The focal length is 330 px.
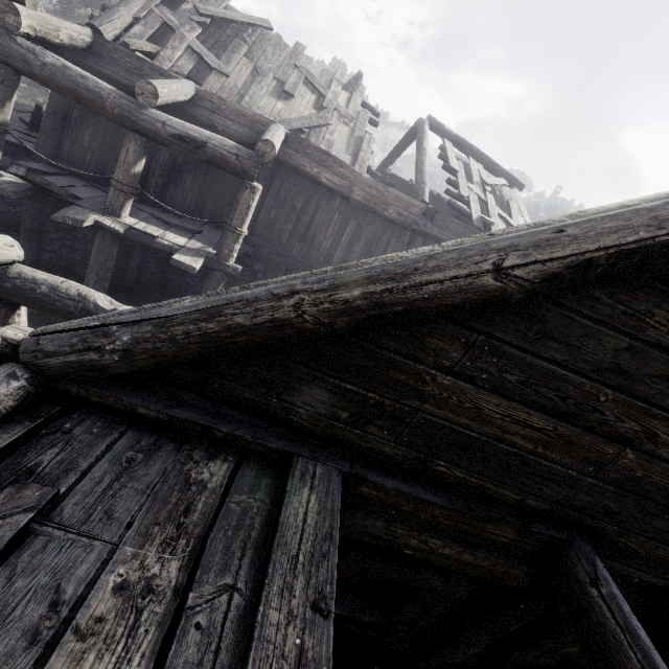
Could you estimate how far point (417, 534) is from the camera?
2787 mm

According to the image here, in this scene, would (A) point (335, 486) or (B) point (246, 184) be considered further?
(B) point (246, 184)

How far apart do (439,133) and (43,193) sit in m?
13.0

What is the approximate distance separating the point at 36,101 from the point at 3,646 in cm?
4131

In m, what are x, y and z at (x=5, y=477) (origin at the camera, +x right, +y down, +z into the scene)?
(-1.80, 0.78, 1.84)

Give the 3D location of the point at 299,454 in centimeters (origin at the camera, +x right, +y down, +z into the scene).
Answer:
(-26, 88, 247)

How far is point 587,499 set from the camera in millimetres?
2697

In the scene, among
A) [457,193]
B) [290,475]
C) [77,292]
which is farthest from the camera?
[457,193]

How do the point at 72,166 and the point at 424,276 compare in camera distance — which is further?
the point at 72,166

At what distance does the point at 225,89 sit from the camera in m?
9.09

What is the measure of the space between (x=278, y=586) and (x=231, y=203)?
362 inches

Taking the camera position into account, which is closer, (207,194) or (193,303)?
(193,303)

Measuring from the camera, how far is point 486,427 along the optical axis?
97.9 inches

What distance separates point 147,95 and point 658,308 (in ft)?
26.4

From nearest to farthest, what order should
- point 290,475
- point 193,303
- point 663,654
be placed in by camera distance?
point 193,303 < point 290,475 < point 663,654

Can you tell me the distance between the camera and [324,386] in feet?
8.00

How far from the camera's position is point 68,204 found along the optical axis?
671 centimetres

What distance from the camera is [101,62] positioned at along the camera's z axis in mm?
7543

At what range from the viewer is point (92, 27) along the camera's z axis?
7688mm

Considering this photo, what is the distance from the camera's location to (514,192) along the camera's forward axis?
13.6 m

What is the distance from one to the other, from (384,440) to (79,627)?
1.93 m

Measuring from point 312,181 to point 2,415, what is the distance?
867cm

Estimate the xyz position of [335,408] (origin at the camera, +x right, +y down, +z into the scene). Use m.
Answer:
(0.00, 0.55, 2.51)
